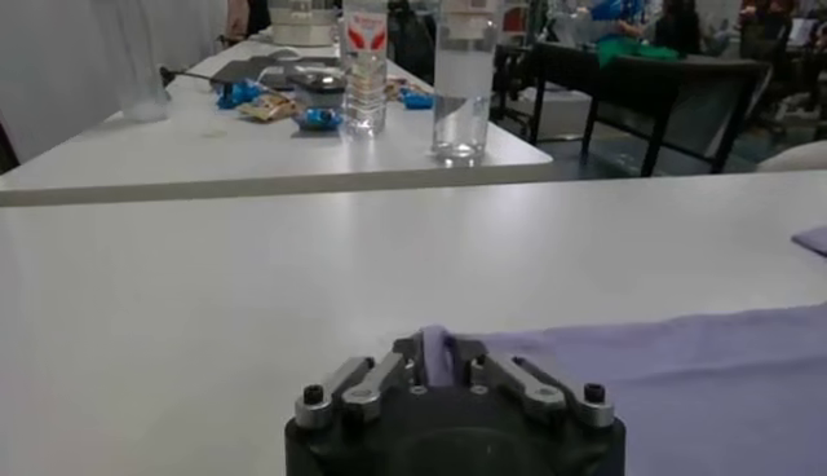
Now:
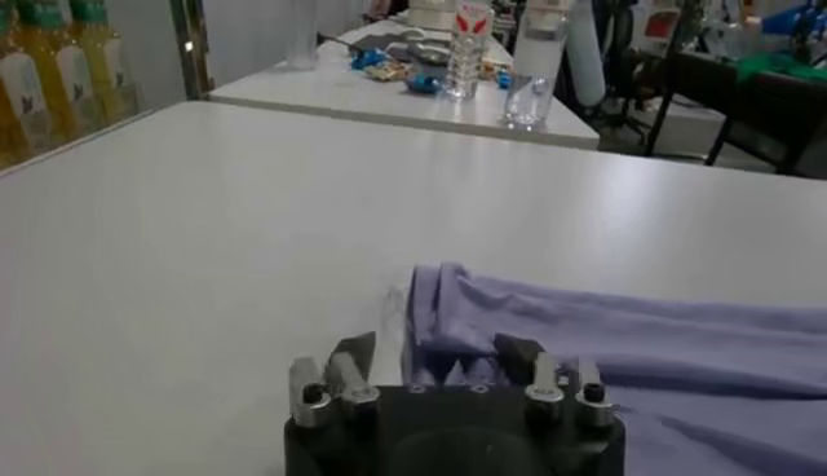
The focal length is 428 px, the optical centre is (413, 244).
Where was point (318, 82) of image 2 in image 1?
[175, 136]
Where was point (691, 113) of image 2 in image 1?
[559, 97]
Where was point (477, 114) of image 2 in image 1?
[397, 149]
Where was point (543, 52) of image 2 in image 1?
[470, 66]
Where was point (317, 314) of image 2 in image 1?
out of view
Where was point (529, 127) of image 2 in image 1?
[470, 161]
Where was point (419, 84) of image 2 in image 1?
[315, 122]
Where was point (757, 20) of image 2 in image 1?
[585, 9]
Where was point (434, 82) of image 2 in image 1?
[332, 114]
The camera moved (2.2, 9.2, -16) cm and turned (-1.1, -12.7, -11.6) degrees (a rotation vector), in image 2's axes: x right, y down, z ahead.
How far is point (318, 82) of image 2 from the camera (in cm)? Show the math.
Same point in image 1: (175, 136)
Lens distortion: small
With the camera's turn undone = (175, 136) rotated by (1.1, 12.7, 11.6) degrees = (310, 104)
Parallax in y = 104 − 82 = 22 px
Pixels from centre = 104 − 244 = -140 px
Depth = (focal length × move down − pixels from centre × move ahead) ÷ parallax = (428 × 9.2 − (-140) × (-16)) ÷ 22 = (3937.6 − 2240) ÷ 22 = 1697.6 ÷ 22 = 77.2 cm
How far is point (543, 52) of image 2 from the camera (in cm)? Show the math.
Same point in image 1: (470, 66)
Lens distortion: small
With the camera's turn undone = (470, 66) rotated by (1.1, 12.7, 11.6) degrees = (611, 70)
Parallax in x = 611 − 543 = 68 px
Pixels from centre = 611 − 413 = 198 px
Depth = (focal length × move right − pixels from centre × move ahead) ÷ parallax = (428 × 2.2 − 198 × (-16)) ÷ 68 = (941.6 − (-3168)) ÷ 68 = 4109.6 ÷ 68 = 60.4 cm
